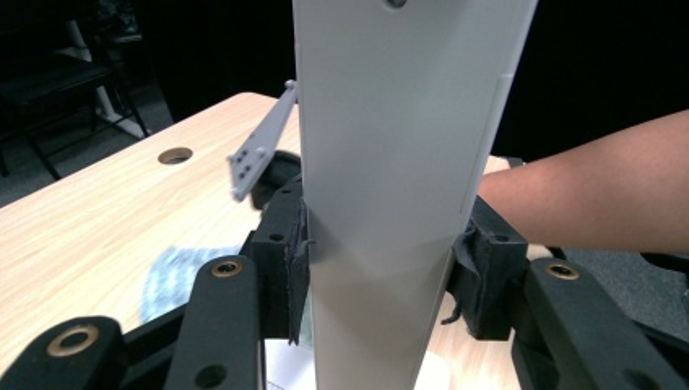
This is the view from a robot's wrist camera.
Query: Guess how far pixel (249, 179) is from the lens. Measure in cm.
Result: I'd say 23.6cm.
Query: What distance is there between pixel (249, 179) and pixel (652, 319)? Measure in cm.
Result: The distance is about 136.9cm.
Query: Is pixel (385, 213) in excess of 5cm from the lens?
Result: Yes.
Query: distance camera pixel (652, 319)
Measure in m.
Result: 1.075m from the camera.
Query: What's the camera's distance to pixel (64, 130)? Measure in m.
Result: Depth: 1.769m.
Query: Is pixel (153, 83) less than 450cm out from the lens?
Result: Yes.
